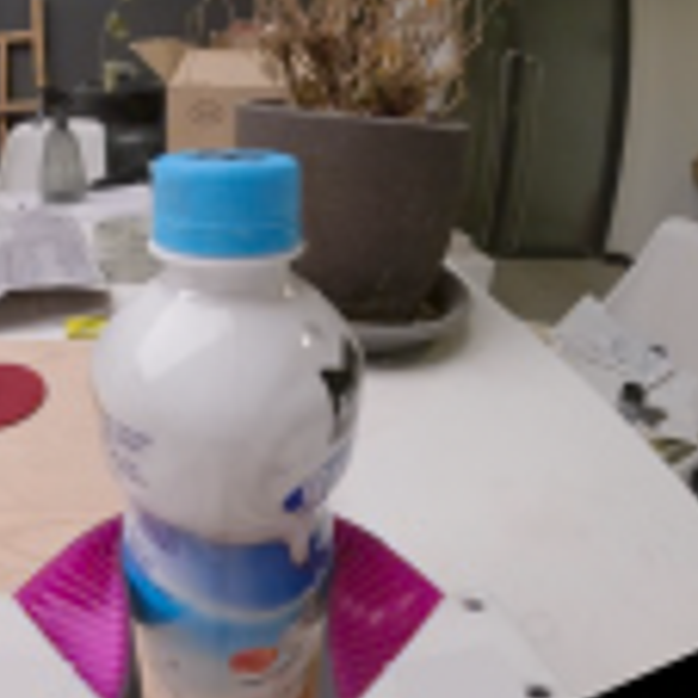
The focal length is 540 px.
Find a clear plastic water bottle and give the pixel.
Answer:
[225,429]

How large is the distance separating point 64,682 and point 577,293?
3388mm

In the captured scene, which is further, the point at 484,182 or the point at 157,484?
the point at 484,182

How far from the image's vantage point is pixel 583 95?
10.174ft

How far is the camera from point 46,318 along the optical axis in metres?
0.458

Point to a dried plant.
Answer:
(361, 3)

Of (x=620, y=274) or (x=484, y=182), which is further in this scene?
(x=620, y=274)

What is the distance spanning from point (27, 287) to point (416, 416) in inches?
15.97

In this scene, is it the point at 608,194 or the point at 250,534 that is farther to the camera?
the point at 608,194

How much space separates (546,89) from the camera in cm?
299.4

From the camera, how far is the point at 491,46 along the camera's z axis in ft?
9.094

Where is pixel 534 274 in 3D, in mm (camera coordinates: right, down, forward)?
(1208, -447, 3305)

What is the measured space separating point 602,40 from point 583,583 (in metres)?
3.866

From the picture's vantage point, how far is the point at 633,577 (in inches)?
10.71

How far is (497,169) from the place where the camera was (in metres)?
3.178

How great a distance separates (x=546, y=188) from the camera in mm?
3326

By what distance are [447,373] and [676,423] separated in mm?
768

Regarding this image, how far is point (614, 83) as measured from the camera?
3.136 m

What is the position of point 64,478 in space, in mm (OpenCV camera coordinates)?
(-165, 81, 283)
